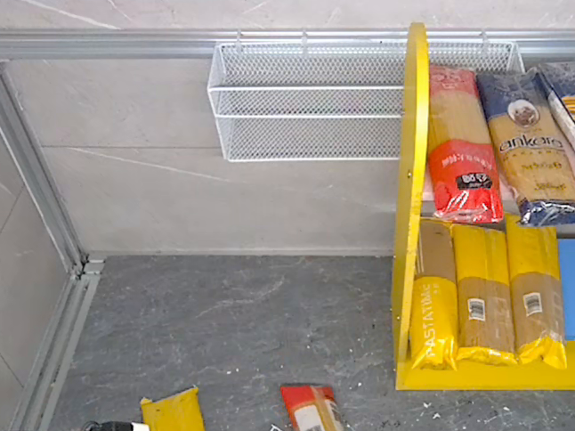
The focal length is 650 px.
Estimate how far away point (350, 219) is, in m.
1.20
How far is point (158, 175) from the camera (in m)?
1.13
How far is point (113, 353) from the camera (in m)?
1.09
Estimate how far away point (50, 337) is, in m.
1.18
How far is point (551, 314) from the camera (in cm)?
90.8
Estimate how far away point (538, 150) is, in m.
0.73
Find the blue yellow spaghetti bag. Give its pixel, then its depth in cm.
(539, 171), 71.1 cm
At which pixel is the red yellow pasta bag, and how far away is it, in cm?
(465, 185), 68.2 cm
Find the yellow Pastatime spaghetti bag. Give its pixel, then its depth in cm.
(435, 301), 92.7 cm
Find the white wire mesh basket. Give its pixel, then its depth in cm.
(303, 112), 89.8 cm
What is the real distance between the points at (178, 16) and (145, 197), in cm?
35.5
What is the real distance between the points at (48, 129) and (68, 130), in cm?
3.0
